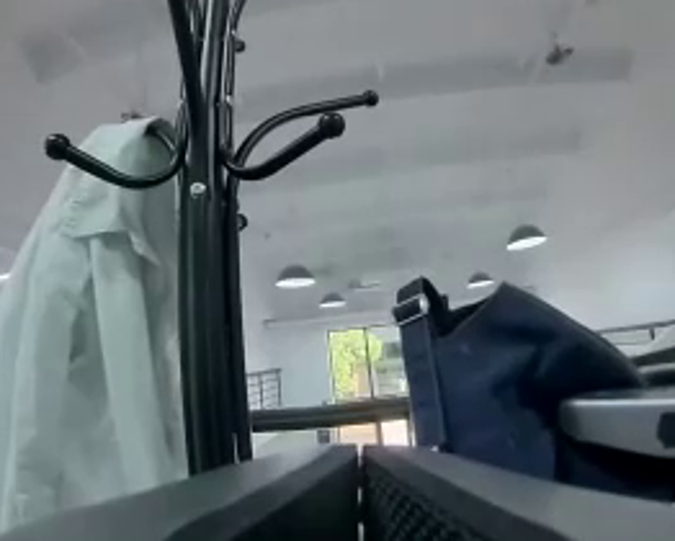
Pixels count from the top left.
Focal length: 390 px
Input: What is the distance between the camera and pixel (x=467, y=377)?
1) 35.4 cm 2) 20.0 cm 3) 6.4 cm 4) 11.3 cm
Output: 2) 20.0 cm
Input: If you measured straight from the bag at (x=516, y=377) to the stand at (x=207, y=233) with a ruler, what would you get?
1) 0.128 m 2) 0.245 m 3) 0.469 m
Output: 2) 0.245 m
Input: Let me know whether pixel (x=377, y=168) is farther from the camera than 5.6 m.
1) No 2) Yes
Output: 1) No
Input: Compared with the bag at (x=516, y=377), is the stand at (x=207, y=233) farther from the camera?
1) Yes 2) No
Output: 1) Yes
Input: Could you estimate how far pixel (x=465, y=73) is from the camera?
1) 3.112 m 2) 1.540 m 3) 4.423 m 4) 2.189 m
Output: 1) 3.112 m
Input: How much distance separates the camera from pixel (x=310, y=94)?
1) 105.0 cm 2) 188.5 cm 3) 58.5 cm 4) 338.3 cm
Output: 4) 338.3 cm
